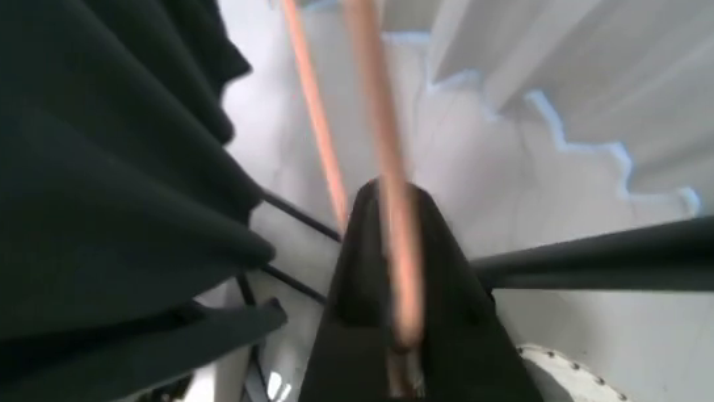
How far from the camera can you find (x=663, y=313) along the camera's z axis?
1070 mm

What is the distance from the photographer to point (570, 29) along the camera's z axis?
2.763 feet

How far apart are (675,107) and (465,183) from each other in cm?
46.7

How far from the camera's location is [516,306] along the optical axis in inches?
41.14

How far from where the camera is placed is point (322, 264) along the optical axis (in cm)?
101.6

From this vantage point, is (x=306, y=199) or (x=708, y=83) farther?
(x=306, y=199)

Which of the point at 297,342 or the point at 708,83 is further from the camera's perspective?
the point at 297,342

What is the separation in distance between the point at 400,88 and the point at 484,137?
0.26 metres

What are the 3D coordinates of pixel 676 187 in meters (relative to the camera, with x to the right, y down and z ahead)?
(0.830, -0.036, 1.092)

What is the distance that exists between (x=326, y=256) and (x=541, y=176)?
0.60 meters

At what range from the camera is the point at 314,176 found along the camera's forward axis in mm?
1051

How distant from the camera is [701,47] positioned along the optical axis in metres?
0.72

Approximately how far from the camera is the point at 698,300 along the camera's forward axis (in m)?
1.09

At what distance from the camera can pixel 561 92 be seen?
1.04m

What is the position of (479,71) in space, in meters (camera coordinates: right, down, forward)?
(0.323, -0.340, 1.118)

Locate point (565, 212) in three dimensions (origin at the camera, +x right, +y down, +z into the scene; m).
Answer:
(0.546, 0.030, 1.111)

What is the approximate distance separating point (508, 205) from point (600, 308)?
13.55 inches

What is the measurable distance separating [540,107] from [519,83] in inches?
5.86

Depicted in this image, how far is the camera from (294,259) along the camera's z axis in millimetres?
1012

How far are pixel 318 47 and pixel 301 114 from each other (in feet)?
0.62

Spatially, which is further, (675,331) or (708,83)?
(675,331)
